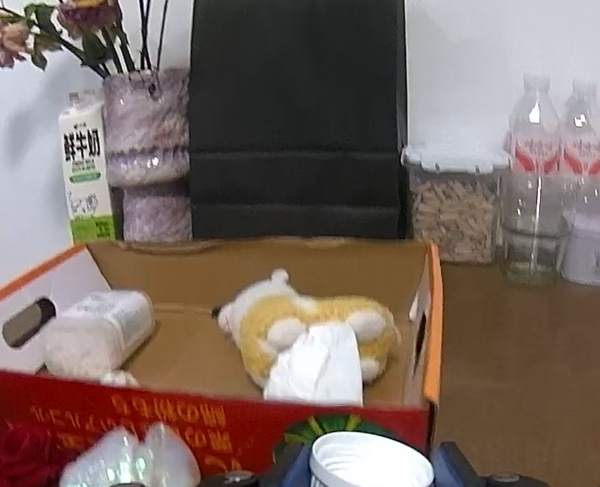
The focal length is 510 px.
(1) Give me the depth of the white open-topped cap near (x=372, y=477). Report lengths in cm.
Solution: Approx. 12.0 cm
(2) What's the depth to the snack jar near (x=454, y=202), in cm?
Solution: Approx. 54.7 cm
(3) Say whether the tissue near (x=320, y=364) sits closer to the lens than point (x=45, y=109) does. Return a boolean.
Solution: True
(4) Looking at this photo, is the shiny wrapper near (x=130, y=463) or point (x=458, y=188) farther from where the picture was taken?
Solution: Point (x=458, y=188)
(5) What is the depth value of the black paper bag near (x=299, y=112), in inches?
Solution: Approx. 22.4 in
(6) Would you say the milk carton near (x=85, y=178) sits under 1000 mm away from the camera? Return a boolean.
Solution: True
